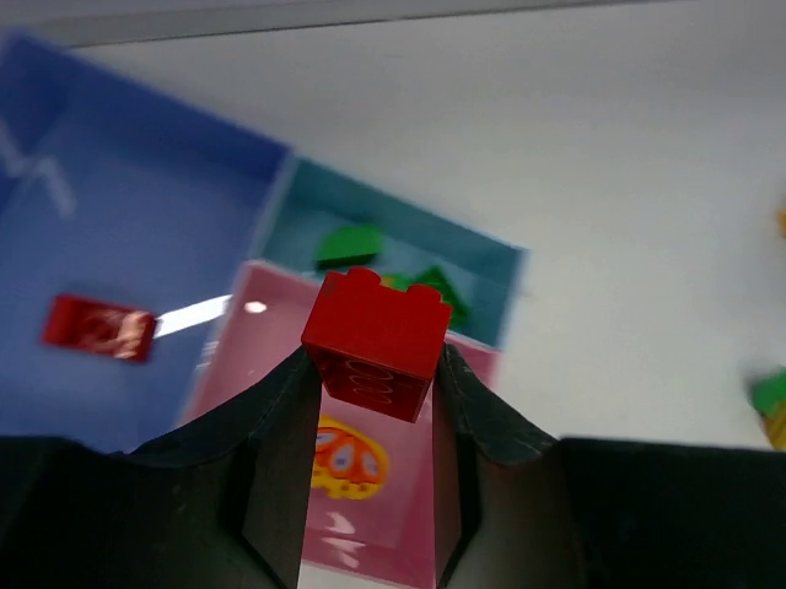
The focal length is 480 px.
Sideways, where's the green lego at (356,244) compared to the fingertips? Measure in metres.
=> 0.017 m to the left.
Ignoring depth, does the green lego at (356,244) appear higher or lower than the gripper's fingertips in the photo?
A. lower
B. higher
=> B.
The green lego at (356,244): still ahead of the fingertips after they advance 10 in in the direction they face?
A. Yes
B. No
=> B.
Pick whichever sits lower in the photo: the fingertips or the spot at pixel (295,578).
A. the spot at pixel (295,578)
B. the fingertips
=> A.
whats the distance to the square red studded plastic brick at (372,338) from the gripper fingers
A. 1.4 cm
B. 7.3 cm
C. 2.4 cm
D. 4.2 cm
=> D.
